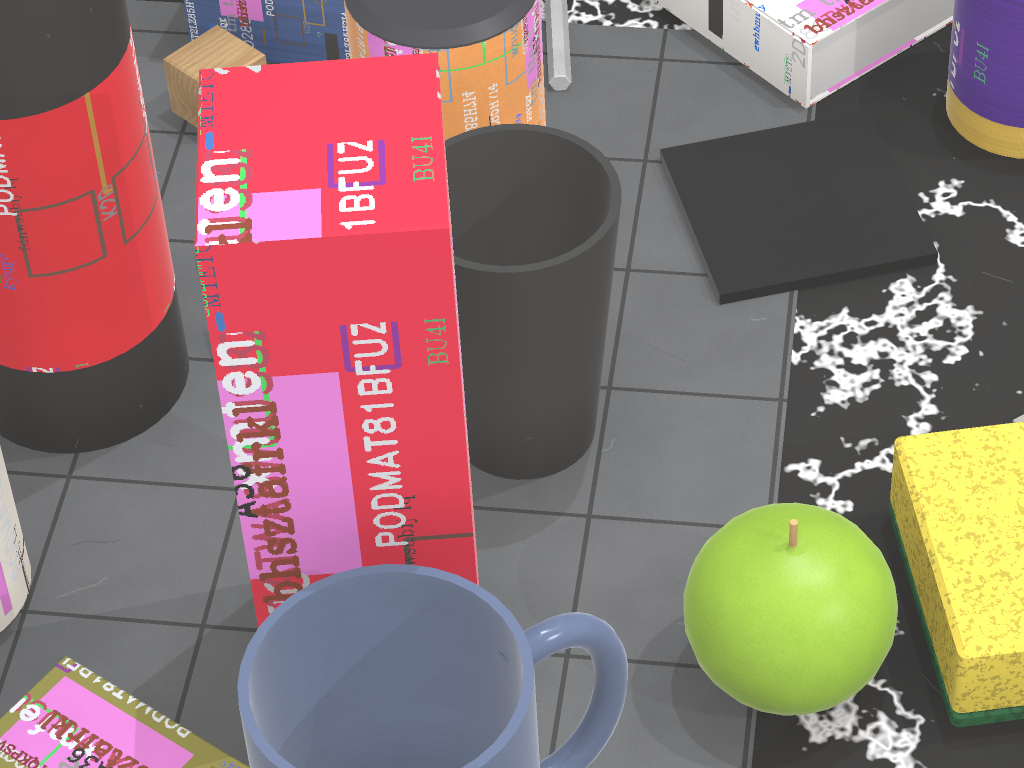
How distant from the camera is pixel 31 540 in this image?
0.951m

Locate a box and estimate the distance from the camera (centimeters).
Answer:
(334, 317), 75.3 centimeters

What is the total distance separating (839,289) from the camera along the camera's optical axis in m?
1.019

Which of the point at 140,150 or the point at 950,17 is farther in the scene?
the point at 950,17

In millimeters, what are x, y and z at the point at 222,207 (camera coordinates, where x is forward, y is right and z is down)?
(740, -75, -46)

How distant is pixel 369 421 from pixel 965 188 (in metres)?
0.350

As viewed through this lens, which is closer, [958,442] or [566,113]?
[958,442]

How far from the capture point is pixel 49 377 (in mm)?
951

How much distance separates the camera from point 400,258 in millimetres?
739

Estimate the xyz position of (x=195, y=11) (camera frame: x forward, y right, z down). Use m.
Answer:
(1.111, -0.123, -0.145)

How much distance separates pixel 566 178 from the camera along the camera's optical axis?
0.929 m

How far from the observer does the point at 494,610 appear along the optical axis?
0.785 metres

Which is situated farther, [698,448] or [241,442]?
[698,448]

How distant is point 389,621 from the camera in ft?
2.662

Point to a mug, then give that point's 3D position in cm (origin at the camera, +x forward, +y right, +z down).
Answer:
(414,677), at (82.9, -2.8, 8.5)

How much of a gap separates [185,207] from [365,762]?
0.934ft

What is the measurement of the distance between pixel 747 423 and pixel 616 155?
0.146 meters

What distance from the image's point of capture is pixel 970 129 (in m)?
1.067

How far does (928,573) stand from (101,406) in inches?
11.17
